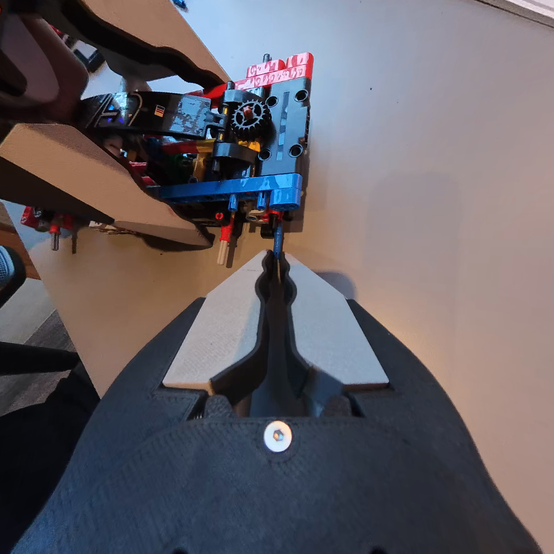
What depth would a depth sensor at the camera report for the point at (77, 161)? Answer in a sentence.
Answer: The distance between the lens and the point at (77, 161) is 97 mm.
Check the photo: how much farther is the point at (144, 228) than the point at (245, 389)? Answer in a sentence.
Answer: Relative to the point at (245, 389), the point at (144, 228) is further back by 54 mm.
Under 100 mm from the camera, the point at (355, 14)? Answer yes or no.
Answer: No
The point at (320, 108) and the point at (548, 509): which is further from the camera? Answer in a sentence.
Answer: Of the point at (320, 108) and the point at (548, 509), the camera is farther from the point at (320, 108).
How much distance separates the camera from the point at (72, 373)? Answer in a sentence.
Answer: The point at (72, 373) lies at roughly 331 mm from the camera.
